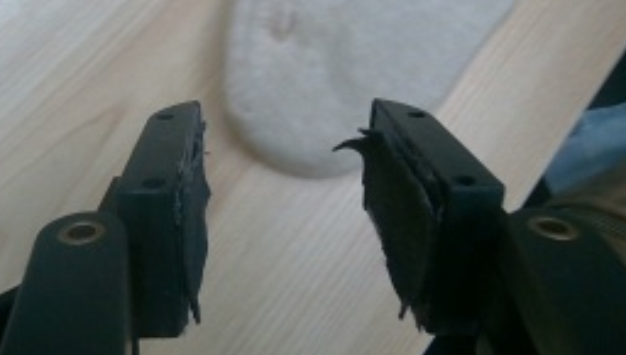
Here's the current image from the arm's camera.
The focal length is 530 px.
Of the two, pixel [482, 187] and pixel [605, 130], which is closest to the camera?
Pixel [482, 187]
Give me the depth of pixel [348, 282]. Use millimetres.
Around 174mm
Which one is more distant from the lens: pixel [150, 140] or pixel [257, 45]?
Pixel [257, 45]
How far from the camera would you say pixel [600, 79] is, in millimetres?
Around 211mm
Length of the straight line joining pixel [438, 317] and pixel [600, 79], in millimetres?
Around 163mm
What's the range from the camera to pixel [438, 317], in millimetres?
Around 88mm
